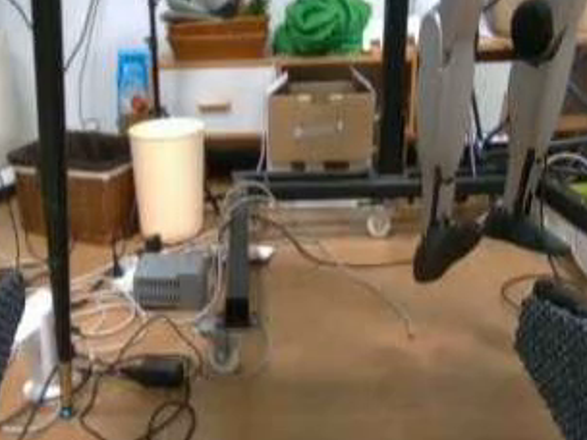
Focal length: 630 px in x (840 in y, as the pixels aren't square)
the surface at (x=72, y=300) depth estimate: 1.59 m
the surface at (x=205, y=336) z distance from camera: 1.40 m
measured distance the surface at (x=248, y=330) to the surface at (x=354, y=329): 0.28 m
distance from camera to the surface at (x=354, y=329): 1.50 m
the surface at (x=248, y=330) z-depth: 1.36 m
closer to camera (the surface at (x=27, y=413) vs the surface at (x=215, y=6)): the surface at (x=27, y=413)
depth to the surface at (x=161, y=346): 1.37 m
